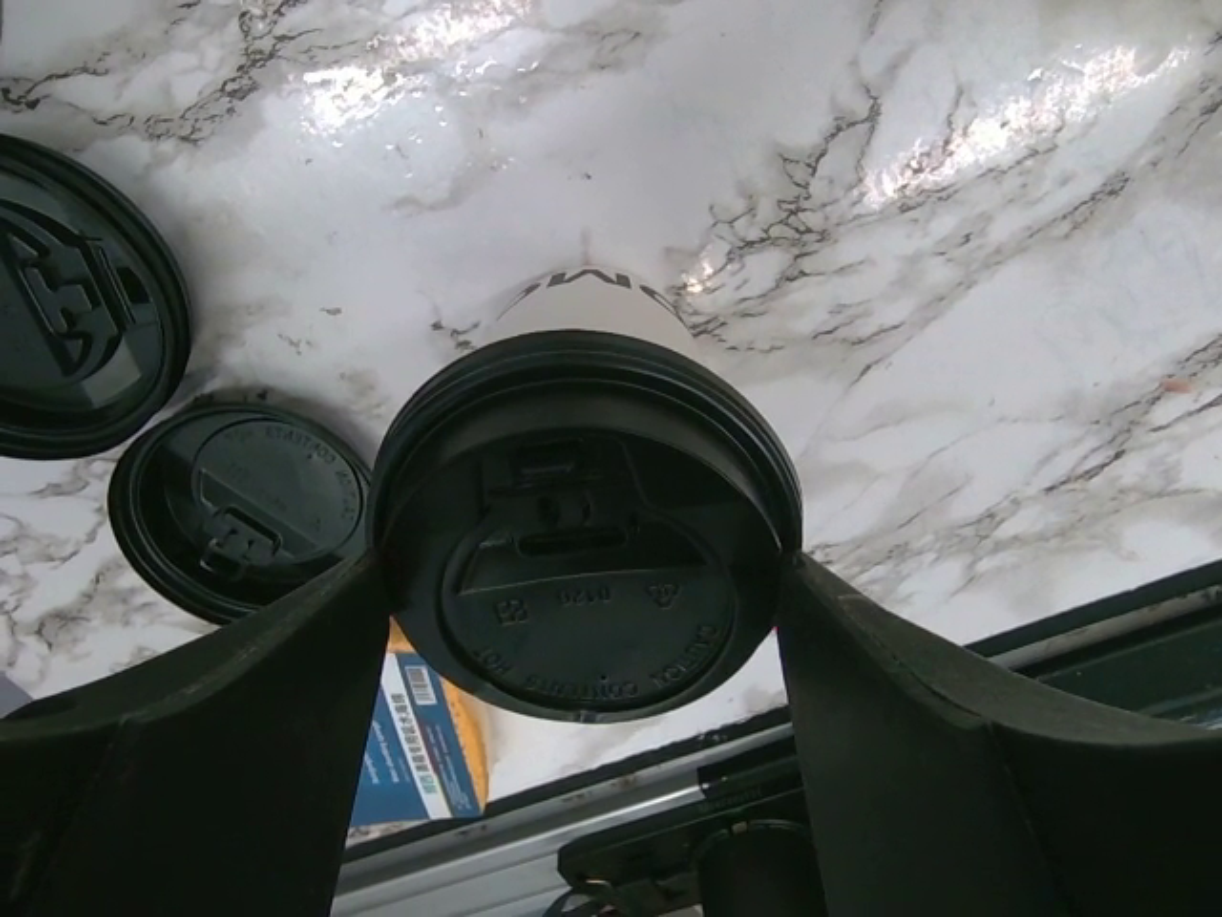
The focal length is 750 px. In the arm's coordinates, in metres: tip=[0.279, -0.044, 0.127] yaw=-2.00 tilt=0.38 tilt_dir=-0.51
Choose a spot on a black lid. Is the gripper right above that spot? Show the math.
Black lid: pixel (96, 319)
Where the gripper would land: (584, 561)
Gap right in the image ≈ -0.144 m
Gap up in the image ≈ 0.023 m
Image right, in the arm's axes = (cos(yaw), sin(yaw)) = (cos(-2.00), sin(-2.00)) = (-0.416, -0.909)
Image up, in the arm's axes = (-sin(yaw), cos(yaw)) = (0.909, -0.416)
Move = gap right * image right + gap up * image up = -0.144 * (-0.416, -0.909) + 0.023 * (0.909, -0.416) = (0.081, 0.121) m
Target = tip + move = (0.279, -0.044) + (0.081, 0.121) = (0.360, 0.077) m
Distance to move = sqrt(0.081^2 + 0.121^2) = 0.146 m
Lined up (within 0.02 m)? 0.146 >= 0.02, so no
